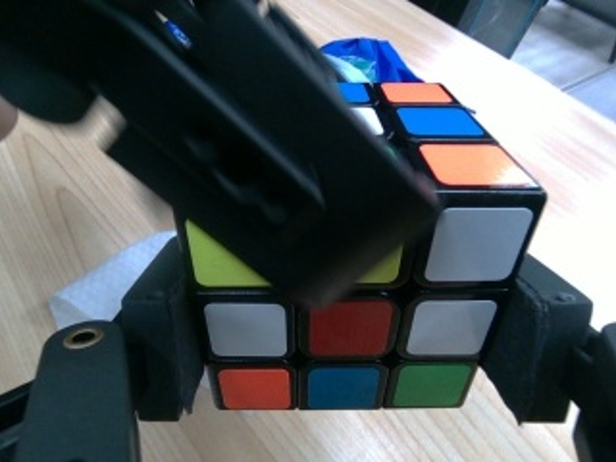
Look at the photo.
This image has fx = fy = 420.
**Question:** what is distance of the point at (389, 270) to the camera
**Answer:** 2.9 inches

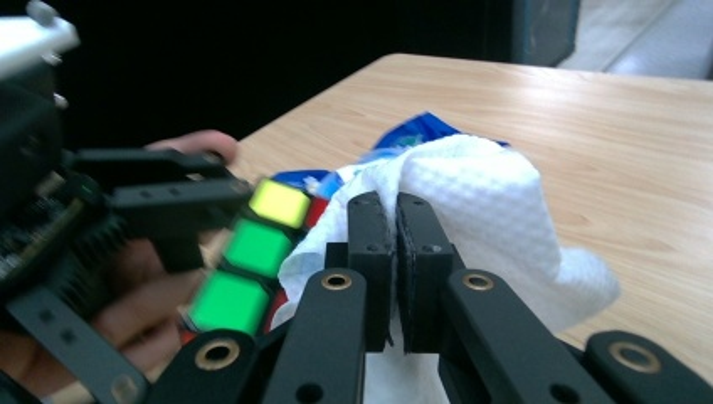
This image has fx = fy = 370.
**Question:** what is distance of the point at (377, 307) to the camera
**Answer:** 3.0 inches

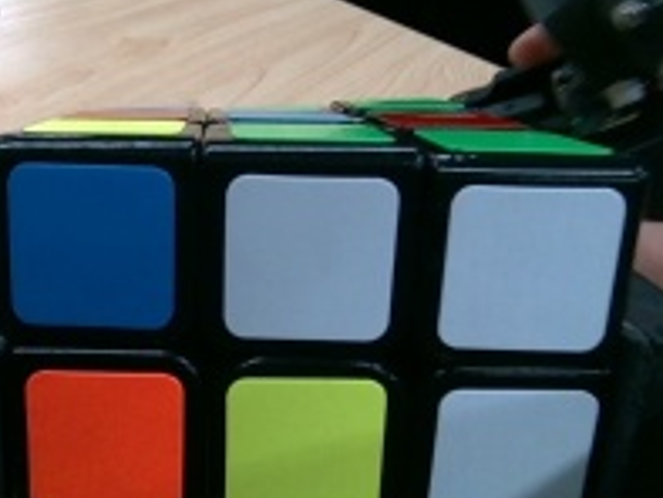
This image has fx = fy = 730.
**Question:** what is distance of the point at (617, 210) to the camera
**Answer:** 3.0 inches

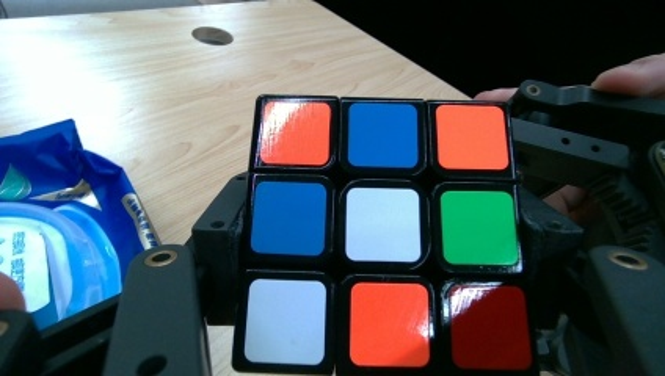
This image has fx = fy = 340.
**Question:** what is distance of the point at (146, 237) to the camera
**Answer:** 7.0 inches

